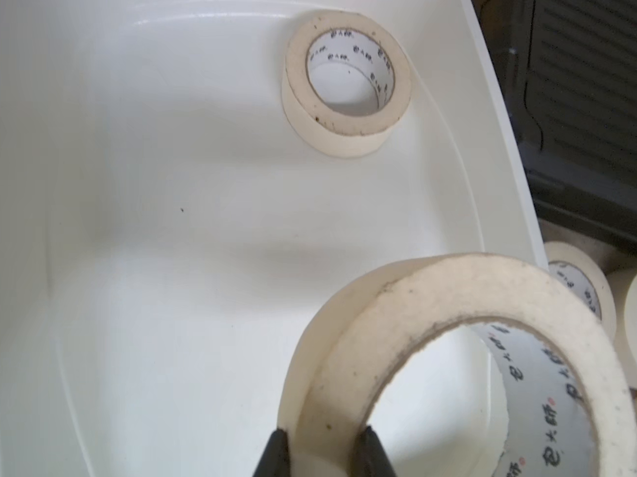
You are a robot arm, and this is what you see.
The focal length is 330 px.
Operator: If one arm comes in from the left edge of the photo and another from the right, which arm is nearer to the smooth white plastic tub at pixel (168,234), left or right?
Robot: left
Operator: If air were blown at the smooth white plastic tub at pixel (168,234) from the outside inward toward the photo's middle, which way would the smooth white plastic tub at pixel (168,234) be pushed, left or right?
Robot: right
